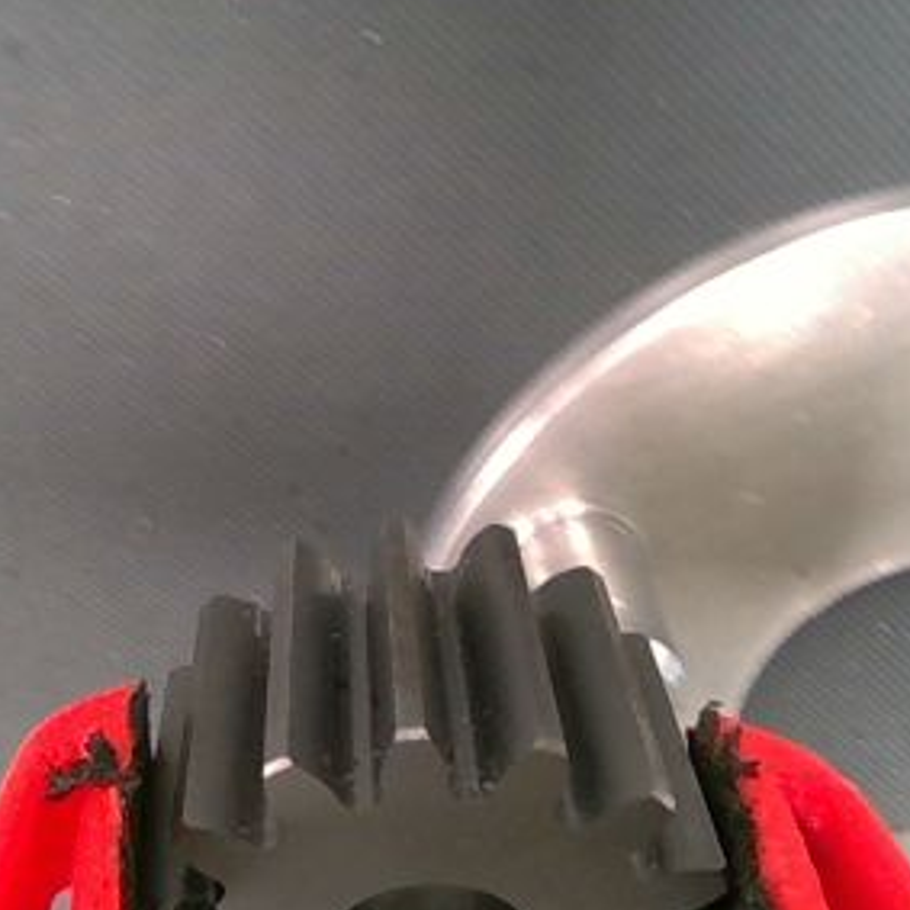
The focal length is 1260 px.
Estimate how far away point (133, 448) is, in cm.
15.6
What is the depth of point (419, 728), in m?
0.076
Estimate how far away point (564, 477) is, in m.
0.151
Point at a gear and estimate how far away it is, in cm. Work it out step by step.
Location: (422, 770)
Edge pixels: (152, 829), (712, 829)
Size in pixels = 712 - 152 = 560 px
Physical size ≈ 3.7 cm
Distance = focal length * physical size / size in pixels = 1260 * 3.7 / 560 = 8.3 cm
